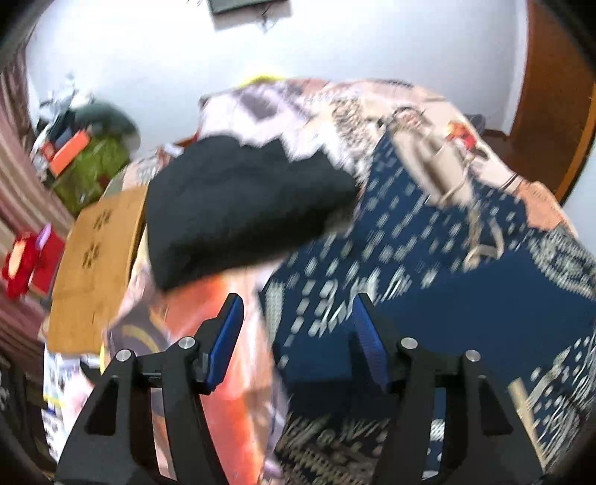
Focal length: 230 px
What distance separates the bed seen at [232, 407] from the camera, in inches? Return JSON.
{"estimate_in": 6.9}
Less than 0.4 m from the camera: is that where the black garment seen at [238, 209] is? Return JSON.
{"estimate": true}
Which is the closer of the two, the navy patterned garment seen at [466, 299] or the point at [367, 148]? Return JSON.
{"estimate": "navy patterned garment seen at [466, 299]"}
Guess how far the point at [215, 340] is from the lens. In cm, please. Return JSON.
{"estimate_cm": 8.2}
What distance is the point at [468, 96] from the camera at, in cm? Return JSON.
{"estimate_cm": 110.8}
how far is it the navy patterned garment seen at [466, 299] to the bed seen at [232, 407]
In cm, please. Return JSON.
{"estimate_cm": 25.5}
